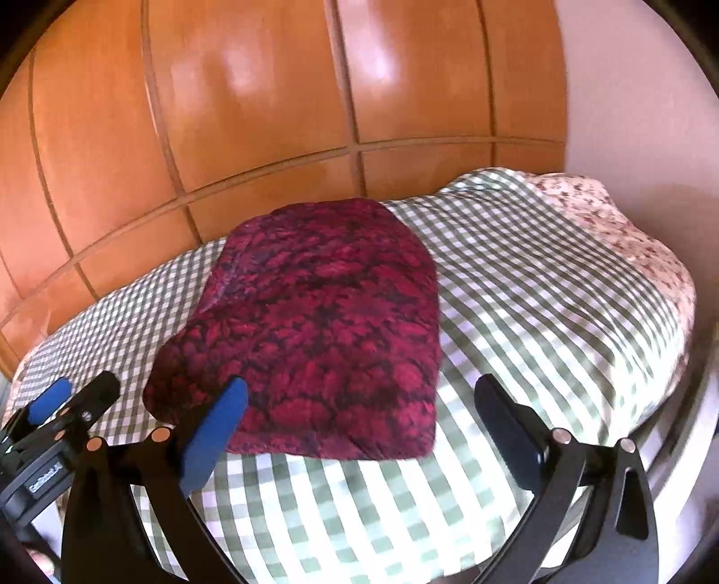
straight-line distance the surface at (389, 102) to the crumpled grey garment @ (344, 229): not in view
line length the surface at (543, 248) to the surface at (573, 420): 33 cm
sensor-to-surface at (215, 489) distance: 18 cm
